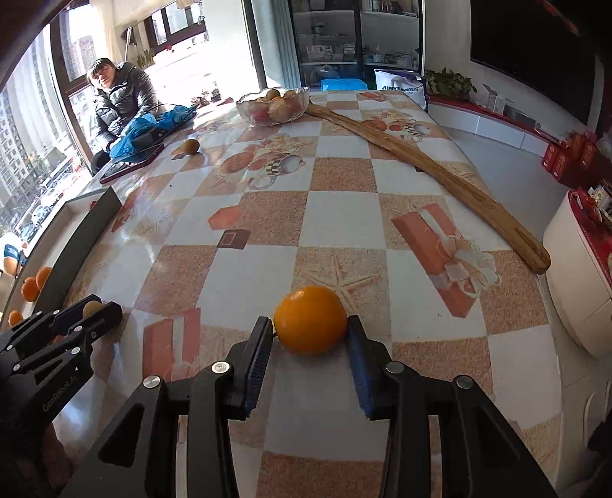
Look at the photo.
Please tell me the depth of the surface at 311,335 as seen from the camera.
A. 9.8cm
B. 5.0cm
A

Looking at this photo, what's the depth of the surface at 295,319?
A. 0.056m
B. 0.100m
B

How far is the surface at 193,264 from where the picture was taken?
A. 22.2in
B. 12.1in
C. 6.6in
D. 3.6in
C

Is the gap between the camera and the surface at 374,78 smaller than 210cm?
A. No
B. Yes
B

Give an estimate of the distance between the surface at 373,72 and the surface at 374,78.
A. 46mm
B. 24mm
A

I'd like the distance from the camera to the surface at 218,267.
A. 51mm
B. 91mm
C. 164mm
C

